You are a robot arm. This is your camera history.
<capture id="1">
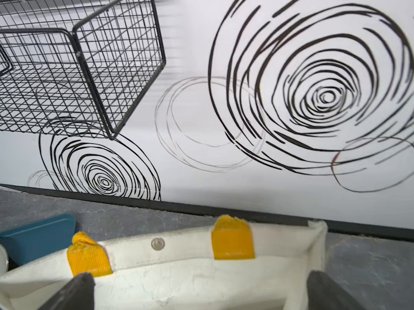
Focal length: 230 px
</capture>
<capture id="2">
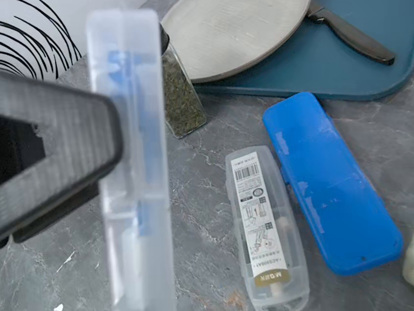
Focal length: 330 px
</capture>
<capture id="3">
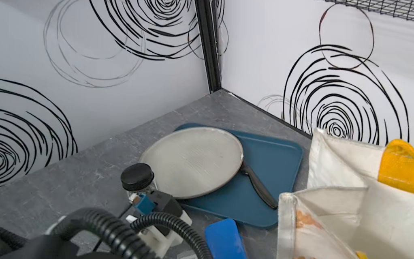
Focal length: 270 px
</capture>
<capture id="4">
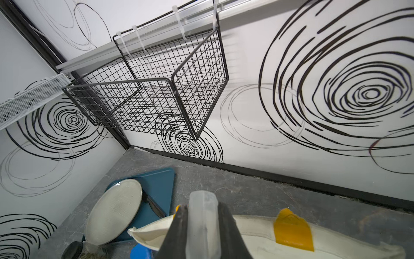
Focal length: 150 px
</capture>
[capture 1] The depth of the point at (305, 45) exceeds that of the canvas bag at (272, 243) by 3.5 inches.
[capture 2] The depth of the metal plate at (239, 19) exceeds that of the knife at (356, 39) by 3.4 inches.
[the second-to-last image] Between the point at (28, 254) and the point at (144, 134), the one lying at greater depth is the point at (144, 134).
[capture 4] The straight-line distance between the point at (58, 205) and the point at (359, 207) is 39.2 inches.
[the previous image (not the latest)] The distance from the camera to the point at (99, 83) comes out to 28.6 inches.
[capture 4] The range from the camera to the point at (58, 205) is 23.5 inches.
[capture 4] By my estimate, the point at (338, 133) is 11.8 inches from the camera.
